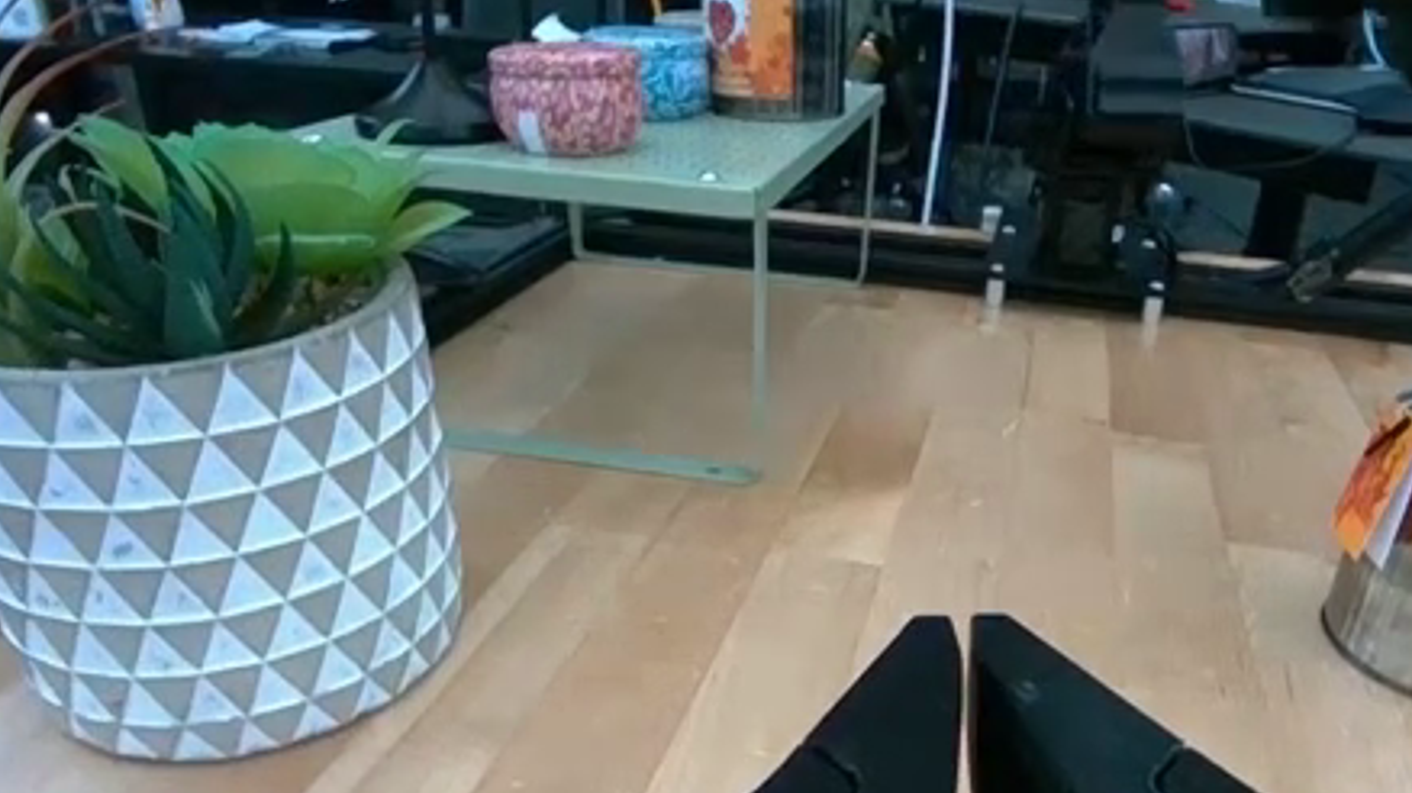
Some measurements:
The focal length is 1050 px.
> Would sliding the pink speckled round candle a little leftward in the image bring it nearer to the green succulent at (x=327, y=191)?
yes
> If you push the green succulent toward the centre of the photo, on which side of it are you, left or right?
left
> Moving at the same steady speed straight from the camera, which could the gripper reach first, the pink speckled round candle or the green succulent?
the green succulent
